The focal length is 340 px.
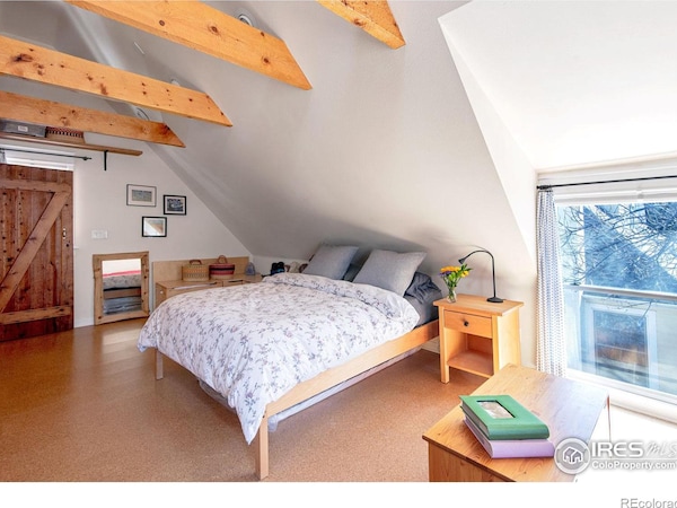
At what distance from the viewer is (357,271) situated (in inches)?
146

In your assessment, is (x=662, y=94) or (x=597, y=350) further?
(x=597, y=350)

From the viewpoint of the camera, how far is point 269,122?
282 cm

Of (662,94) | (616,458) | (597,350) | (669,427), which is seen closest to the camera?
(616,458)

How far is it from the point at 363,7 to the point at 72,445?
269 centimetres

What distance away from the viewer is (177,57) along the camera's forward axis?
282cm

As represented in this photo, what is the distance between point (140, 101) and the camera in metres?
2.63

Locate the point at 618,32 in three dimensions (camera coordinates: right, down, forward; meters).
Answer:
(1.15, -0.91, 1.42)

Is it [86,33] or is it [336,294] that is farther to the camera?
[86,33]

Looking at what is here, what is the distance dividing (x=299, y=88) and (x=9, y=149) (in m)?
3.49

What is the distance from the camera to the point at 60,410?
2.18m

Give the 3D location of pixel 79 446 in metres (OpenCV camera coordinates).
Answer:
(-1.43, 1.06, 1.83)

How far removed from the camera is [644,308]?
7.52 feet

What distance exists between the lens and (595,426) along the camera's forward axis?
1365mm

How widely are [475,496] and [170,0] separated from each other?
2.49m

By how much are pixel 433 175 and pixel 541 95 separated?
2.45 ft

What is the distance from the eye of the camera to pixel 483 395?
4.78 ft

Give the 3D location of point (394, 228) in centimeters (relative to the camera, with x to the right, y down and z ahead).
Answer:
(52, -24, 318)

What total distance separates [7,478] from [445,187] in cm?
293

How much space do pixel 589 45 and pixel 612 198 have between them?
3.80ft

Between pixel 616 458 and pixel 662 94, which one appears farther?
pixel 662 94

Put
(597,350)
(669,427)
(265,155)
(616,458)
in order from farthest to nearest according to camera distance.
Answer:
(265,155) > (597,350) > (669,427) > (616,458)

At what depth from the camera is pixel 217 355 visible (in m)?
1.88
